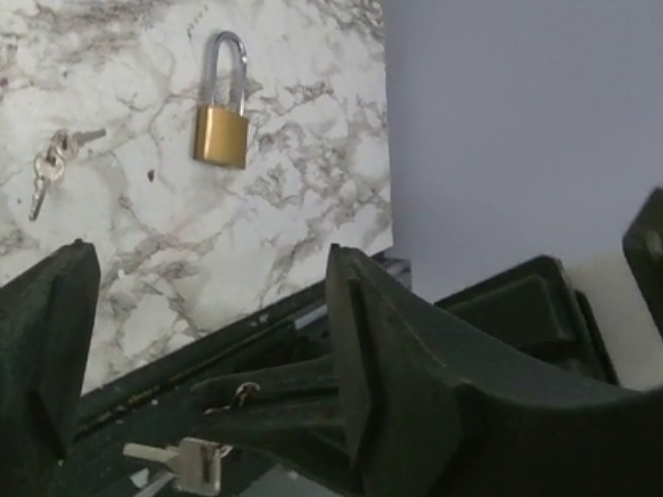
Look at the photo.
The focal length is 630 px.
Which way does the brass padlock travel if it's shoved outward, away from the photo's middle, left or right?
left
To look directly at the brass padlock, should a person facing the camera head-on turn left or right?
right
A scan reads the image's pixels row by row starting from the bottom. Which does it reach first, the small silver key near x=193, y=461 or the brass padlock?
the small silver key
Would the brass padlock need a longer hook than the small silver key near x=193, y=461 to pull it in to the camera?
yes
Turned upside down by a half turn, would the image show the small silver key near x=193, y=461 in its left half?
no
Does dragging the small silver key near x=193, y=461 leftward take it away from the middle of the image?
yes
